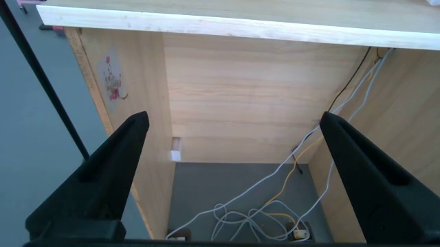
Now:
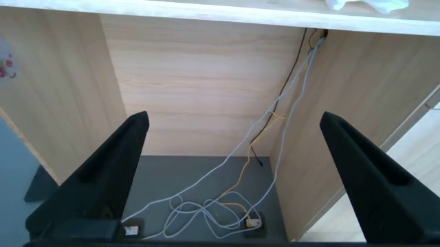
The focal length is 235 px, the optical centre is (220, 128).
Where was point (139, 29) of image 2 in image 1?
[201, 36]
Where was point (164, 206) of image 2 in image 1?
[210, 217]
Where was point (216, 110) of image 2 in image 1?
[263, 118]
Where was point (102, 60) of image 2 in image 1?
[162, 69]
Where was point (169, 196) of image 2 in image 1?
[212, 206]
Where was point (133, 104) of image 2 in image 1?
[180, 111]
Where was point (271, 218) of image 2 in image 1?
[318, 228]
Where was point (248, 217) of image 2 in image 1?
[297, 229]
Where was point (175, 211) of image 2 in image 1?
[221, 221]
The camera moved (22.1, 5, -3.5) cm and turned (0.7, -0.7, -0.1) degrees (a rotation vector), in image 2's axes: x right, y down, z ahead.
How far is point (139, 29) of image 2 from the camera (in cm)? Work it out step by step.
In image 1: (201, 36)
Lens distortion: small
With the camera's turn undone = (201, 36) rotated by (-0.7, 0.7, 0.1) degrees = (204, 39)
Shift in x = 204 - 139 = 65 px
Pixels from centre = 204 - 220 = -16 px
Depth = (focal length * move right - pixels from centre * move ahead) / shift = (235 * 22.1 - (-16) * (-3.5)) / 65 = (5193.5 - 56) / 65 = 5137.5 / 65 = 79.0 cm
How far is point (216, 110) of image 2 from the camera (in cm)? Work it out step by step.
In image 1: (263, 118)
Lens distortion: small
With the camera's turn undone = (263, 118) rotated by (-0.7, 0.7, 0.1) degrees = (266, 121)
Shift in x = 266 - 216 = 50 px
Pixels from centre = 266 - 220 = 46 px
Depth = (focal length * move right - pixels from centre * move ahead) / shift = (235 * 22.1 - 46 * (-3.5)) / 50 = (5193.5 - (-161)) / 50 = 5354.5 / 50 = 107.1 cm
